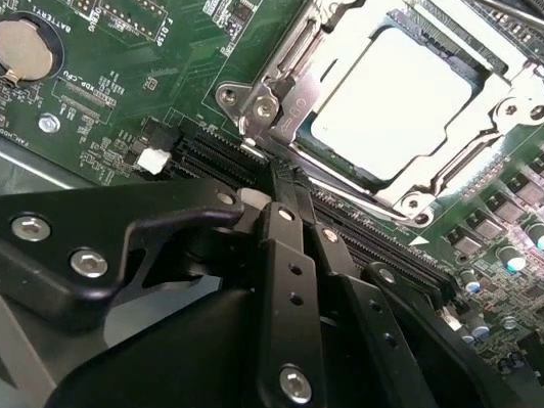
how far the round coin battery at (20, 49) from the thin lever at (494, 4)
Report lengths in m.
0.151
I want to know how far the cover at (431, 168) is from the point at (403, 347). Report lengths in m.
0.087
Please report the distance between the lens and the cover at (431, 168). Report lengths in m.
0.153
Order the point at (442, 236) and the green board at (174, 57) by distance to the camera: which is closest?
green board at (174, 57)
the point at (403, 347) or the point at (159, 49) nearer to camera
point at (403, 347)
Tell me how much more distant the point at (255, 31) is than the point at (44, 290). Report lengths in m.
0.070
Give me the depth of the round coin battery at (20, 49). Report lengths in m.
0.130
